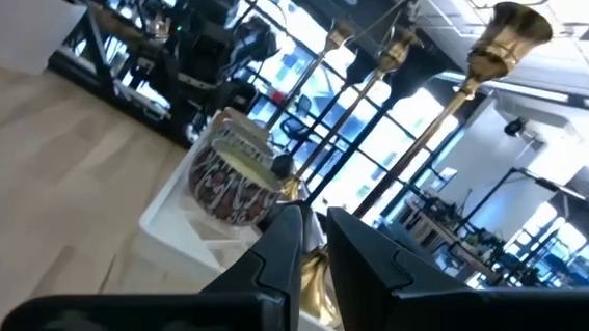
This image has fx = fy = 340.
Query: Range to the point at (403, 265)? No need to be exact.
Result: Roughly 3 inches from the viewpoint.
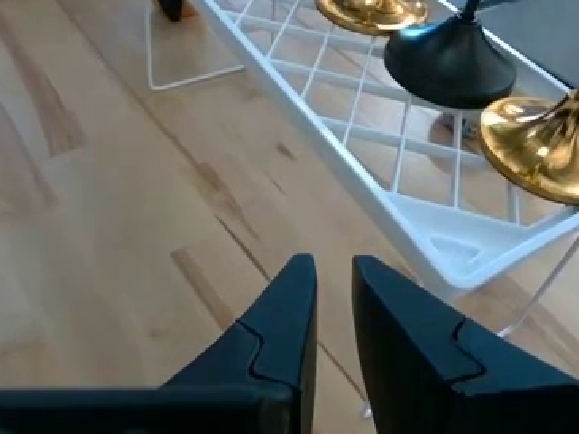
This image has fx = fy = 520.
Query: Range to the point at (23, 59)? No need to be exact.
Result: Roughly 19 inches from the viewpoint.
